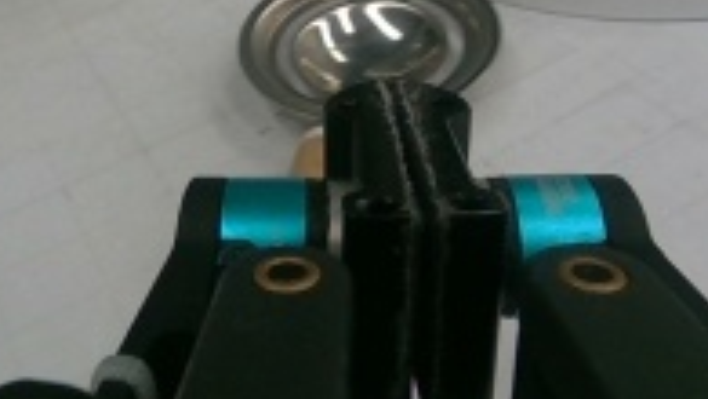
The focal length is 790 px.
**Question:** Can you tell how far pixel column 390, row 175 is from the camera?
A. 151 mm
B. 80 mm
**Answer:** B.

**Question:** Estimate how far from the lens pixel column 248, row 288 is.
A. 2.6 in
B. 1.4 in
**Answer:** A.

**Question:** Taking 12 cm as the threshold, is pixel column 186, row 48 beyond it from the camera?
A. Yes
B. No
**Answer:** A.

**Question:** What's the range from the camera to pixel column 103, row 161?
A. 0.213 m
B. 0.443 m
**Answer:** A.

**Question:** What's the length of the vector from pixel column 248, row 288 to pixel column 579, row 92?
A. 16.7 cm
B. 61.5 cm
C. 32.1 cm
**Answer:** A.

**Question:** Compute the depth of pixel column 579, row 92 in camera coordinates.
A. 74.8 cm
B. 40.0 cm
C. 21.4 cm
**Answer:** C.

